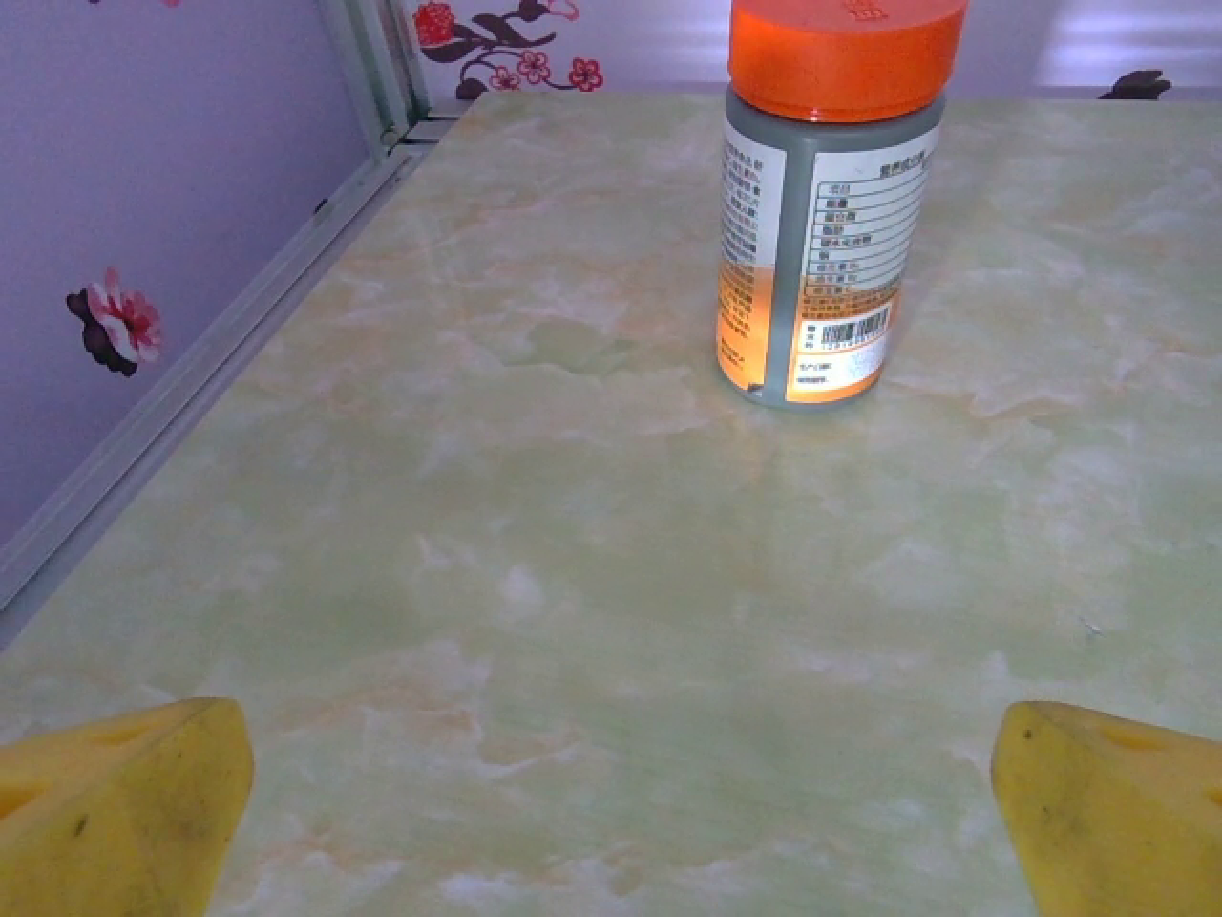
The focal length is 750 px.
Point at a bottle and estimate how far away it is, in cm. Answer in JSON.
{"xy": [833, 96], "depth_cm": 16.1}
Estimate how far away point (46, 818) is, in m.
0.063
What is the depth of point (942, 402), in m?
0.229
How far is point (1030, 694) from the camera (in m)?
0.166
